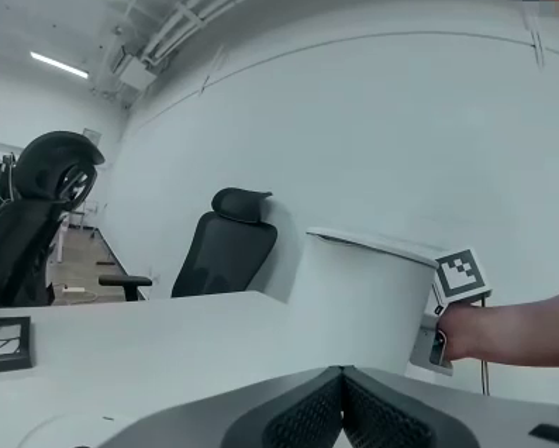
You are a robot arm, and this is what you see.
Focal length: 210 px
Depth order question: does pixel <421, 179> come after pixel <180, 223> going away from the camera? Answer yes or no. no
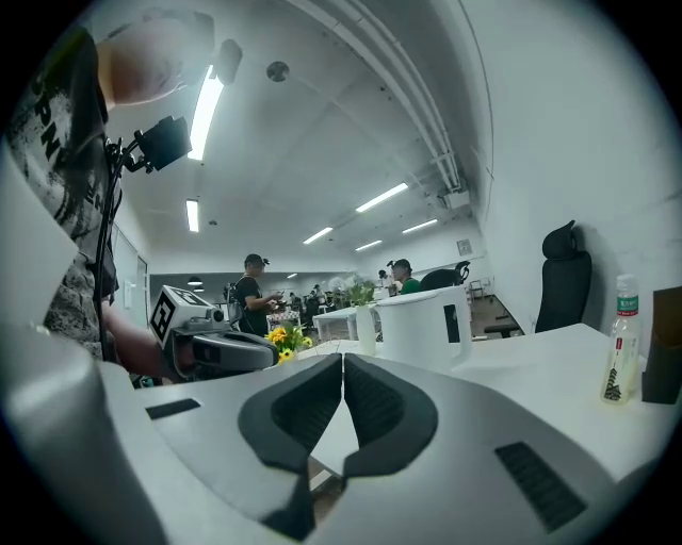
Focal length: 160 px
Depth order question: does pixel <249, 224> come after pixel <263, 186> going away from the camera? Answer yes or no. yes
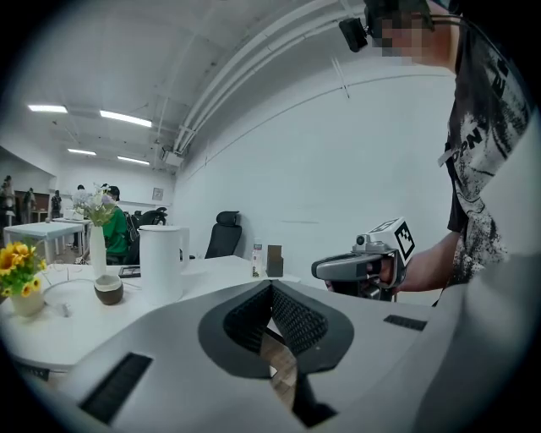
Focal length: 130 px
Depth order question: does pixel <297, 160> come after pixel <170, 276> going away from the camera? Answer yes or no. yes
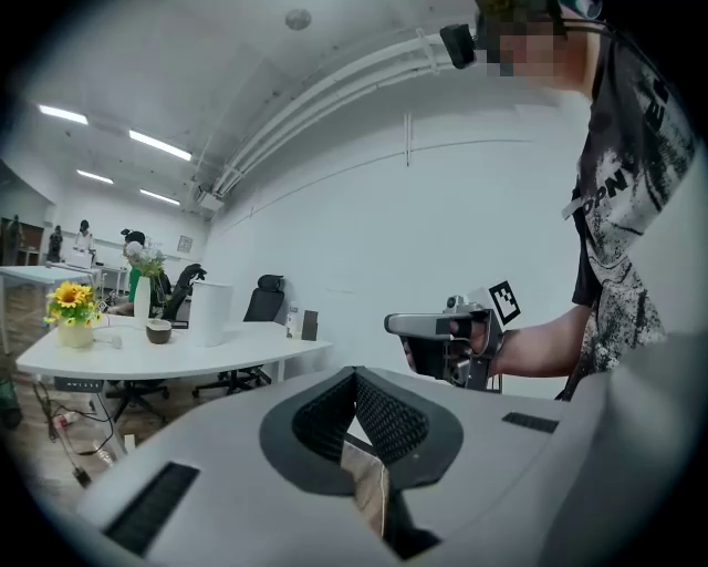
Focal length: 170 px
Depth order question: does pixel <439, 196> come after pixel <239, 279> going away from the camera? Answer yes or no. no
